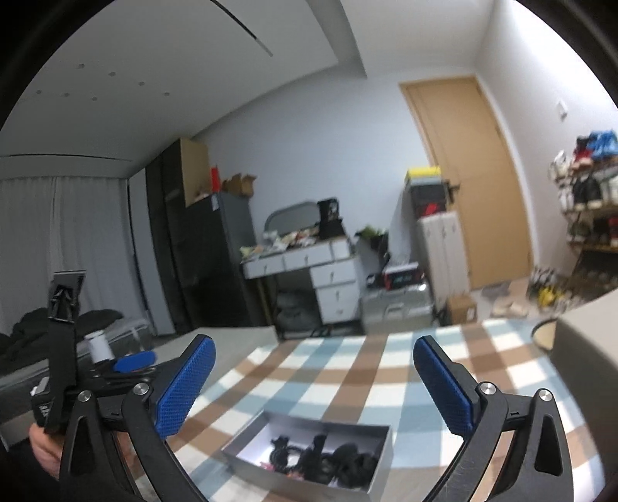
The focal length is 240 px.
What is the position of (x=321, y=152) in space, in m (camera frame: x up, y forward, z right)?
(1.110, 2.112, 0.057)

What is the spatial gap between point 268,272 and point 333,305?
1.961 feet

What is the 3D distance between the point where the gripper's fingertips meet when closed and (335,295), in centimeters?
170.5

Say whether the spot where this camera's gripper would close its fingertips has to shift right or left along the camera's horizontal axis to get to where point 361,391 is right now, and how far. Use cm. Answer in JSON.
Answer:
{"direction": "right", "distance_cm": 8.3}

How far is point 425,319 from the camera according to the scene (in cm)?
136.8

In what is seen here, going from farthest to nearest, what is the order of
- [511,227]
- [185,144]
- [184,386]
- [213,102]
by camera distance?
[185,144] → [213,102] → [511,227] → [184,386]

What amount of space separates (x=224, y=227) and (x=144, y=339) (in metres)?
1.179

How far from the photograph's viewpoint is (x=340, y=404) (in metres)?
0.363

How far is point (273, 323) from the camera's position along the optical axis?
2193 mm

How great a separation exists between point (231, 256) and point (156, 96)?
179.4cm

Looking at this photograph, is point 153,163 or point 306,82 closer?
point 306,82

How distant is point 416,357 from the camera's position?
100 millimetres

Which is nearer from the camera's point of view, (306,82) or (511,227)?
(511,227)

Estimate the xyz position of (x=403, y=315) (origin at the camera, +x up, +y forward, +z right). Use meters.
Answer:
(-0.300, 1.404, 0.550)

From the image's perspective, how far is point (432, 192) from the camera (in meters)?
1.528

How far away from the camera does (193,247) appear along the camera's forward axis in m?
2.186

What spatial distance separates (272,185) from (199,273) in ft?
3.828

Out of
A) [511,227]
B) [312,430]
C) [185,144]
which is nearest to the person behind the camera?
[312,430]

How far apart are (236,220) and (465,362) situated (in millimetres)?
2179

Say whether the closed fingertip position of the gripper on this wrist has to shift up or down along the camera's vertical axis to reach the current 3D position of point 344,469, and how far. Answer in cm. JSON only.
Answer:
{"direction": "down", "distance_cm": 18.2}

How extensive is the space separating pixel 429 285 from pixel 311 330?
1.016 metres

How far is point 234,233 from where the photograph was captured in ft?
6.946

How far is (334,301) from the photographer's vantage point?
6.007ft

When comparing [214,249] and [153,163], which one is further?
[153,163]

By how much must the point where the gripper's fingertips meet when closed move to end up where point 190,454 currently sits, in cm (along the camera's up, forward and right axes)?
(-26.4, 12.5, -20.2)

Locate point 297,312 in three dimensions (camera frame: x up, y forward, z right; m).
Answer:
(-0.393, 2.069, -0.161)

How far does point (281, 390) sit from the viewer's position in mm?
446
